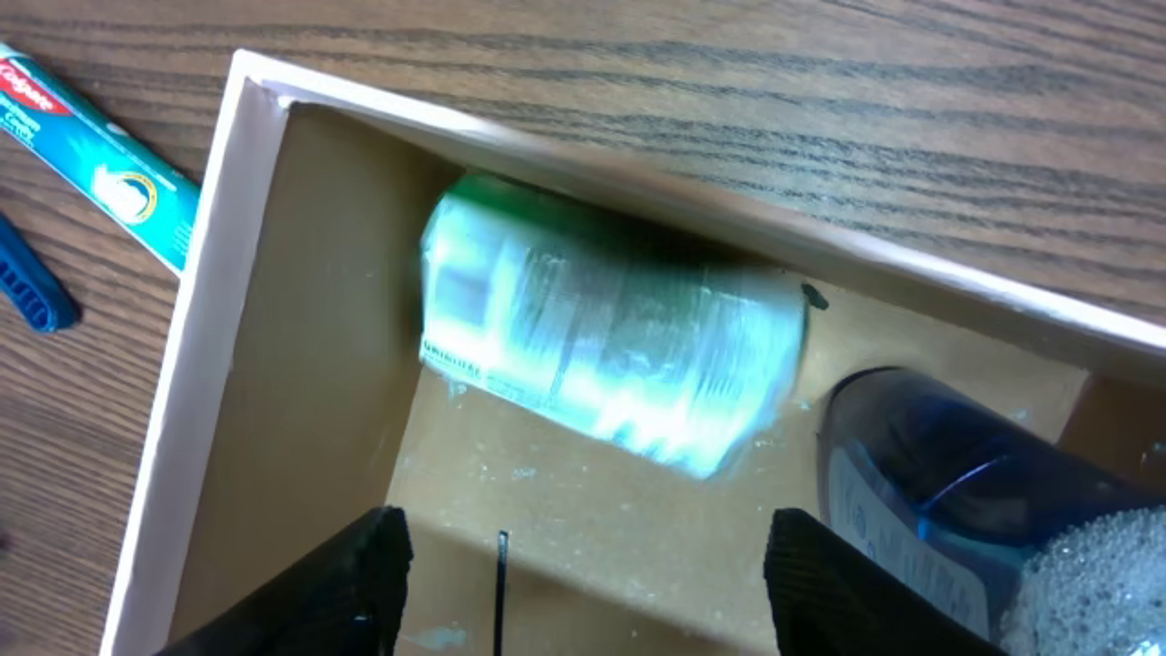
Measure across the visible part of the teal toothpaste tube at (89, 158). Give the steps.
Actual size ≈ 2.2 cm
Endpoints: (70, 182), (117, 126)
Size in pixels = sqrt((117 - 70)^2 + (182 - 126)^2) = 73 px
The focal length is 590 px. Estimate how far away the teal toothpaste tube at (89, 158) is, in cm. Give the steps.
Depth = focal length * actual size / size in pixels = 590 * 2.2 / 73 = 17.8 cm
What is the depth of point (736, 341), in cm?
13.9
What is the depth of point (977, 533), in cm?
9.2
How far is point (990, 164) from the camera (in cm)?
15.9
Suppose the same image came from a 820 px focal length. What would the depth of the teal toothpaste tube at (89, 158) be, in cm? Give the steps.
Depth = focal length * actual size / size in pixels = 820 * 2.2 / 73 = 24.7 cm
